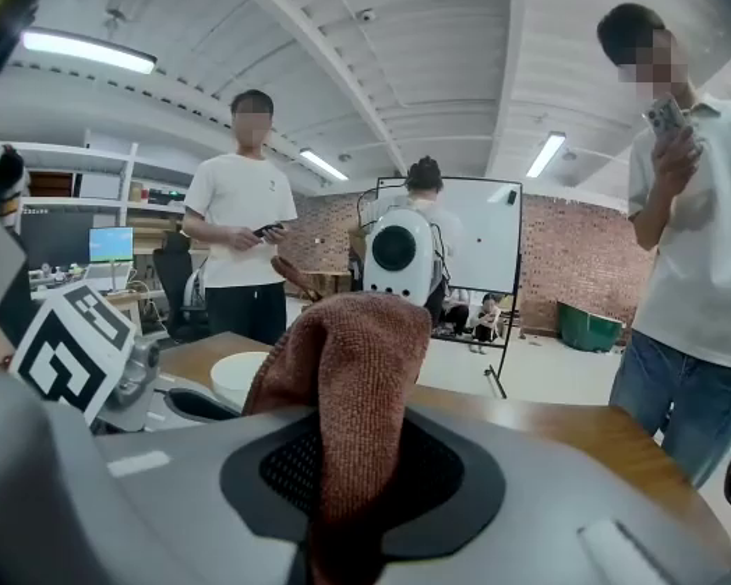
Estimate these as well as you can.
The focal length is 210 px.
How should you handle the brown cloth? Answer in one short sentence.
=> Pinch a fold of it firmly and lift slowly so it doesn't snag on anything nearby.
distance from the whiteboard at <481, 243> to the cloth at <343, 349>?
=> approx. 1.74 meters
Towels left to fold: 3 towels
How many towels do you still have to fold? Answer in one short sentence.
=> I still have 3 towels to fold.
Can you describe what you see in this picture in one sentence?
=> A brown cloth is draped in front of me by a wooden table, with people standing around a workshop-like room that has a whiteboard, shelves and brick walls.
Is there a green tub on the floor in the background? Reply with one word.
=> Yes
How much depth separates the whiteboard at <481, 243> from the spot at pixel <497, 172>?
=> approx. 1.52 meters
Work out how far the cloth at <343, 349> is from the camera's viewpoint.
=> approx. 0.08 meters
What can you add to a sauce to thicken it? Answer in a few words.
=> A cornstarch and water slurry.
